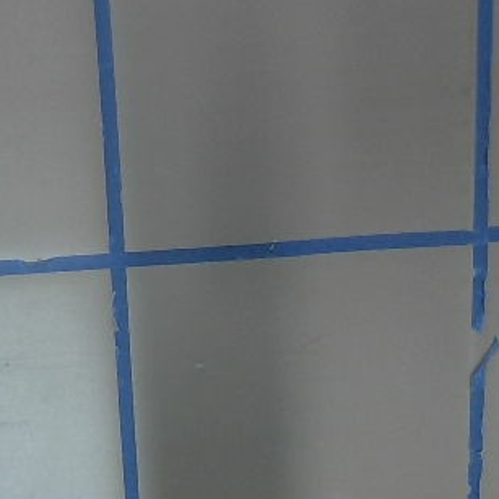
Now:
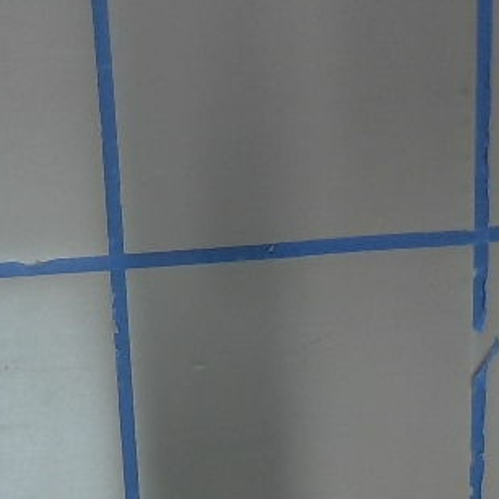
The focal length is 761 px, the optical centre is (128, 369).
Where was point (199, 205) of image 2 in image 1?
[199, 204]
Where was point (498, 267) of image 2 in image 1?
[497, 267]
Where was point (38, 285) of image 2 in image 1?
[38, 282]
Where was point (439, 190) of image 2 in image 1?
[439, 190]
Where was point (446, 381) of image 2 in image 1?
[444, 380]
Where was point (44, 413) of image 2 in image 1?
[44, 410]
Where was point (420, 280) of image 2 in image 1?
[419, 279]
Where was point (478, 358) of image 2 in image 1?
[477, 357]
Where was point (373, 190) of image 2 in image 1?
[372, 190]
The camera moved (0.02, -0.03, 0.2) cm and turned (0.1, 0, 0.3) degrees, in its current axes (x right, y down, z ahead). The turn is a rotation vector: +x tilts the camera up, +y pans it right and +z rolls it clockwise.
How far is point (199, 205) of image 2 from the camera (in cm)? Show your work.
Same point in image 1: (199, 204)
Lens distortion: small
Without the rotation = (199, 204) rotated by (-0.1, 0, -0.3) degrees = (198, 205)
Parallax in x = 198 - 199 = -1 px, too small to triangulate
Depth by eye ~ 48.7 cm
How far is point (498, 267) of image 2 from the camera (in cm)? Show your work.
Same point in image 1: (497, 267)
Lens distortion: small
Without the rotation = (497, 267) rotated by (-0.1, 0, -0.3) degrees = (496, 266)
Parallax in x = 496 - 498 = -2 px, too small to triangulate
Depth by eye ~ 49.9 cm
